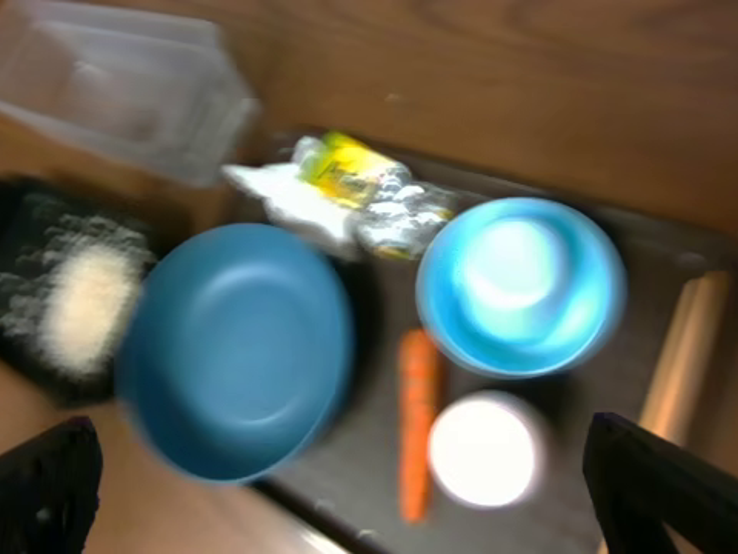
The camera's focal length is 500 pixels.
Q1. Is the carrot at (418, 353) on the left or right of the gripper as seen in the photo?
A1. right

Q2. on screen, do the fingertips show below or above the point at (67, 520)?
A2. above

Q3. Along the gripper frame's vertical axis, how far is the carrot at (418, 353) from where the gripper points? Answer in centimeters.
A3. 12.7 down

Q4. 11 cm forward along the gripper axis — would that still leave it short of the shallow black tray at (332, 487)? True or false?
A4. true

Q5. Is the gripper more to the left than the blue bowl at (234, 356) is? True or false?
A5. false

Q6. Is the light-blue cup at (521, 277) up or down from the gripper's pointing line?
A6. down

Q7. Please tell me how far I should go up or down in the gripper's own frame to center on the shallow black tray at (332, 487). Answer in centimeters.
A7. 23.0 down

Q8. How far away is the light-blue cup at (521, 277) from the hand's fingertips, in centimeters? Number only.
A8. 22.4

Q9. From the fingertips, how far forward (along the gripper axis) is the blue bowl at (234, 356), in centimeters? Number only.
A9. 29.3

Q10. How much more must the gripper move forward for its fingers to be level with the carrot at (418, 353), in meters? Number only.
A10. 0.228

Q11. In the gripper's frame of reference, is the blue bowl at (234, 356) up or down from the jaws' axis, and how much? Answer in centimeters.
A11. 17.3 down

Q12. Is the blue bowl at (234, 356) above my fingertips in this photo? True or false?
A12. true

